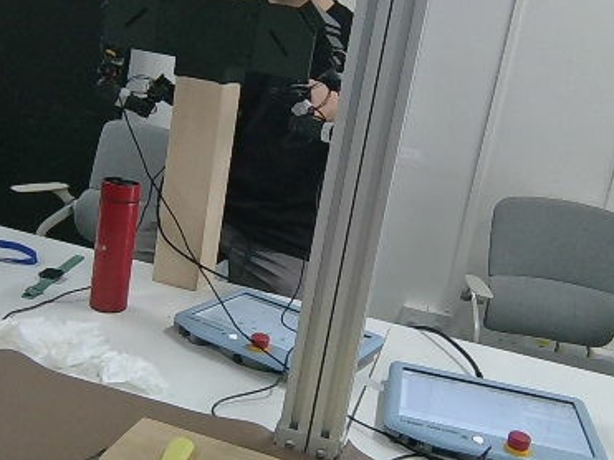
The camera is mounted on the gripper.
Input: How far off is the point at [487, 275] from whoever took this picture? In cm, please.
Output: About 263.4 centimetres.
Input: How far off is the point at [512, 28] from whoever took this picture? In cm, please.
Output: About 243.9 centimetres.
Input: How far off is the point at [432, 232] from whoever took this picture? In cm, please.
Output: About 265.1 centimetres.
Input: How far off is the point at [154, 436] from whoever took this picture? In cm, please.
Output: About 71.7 centimetres.
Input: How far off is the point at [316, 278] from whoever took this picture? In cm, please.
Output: About 71.9 centimetres.
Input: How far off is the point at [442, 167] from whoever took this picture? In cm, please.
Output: About 259.5 centimetres.
